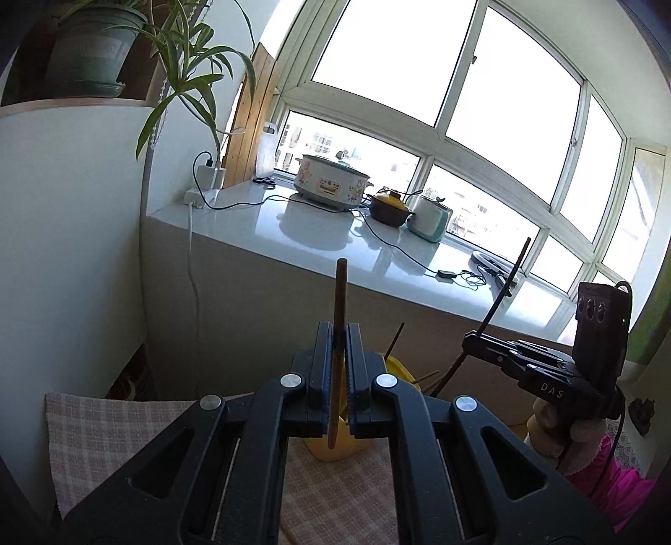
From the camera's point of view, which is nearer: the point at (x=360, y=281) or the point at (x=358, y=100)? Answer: The point at (x=360, y=281).
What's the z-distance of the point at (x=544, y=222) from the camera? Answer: 1128 mm.
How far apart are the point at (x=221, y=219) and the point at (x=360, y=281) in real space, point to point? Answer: 299 mm.
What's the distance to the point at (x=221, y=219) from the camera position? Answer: 477 mm.
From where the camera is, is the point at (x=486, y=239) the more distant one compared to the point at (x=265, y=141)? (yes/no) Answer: Yes.
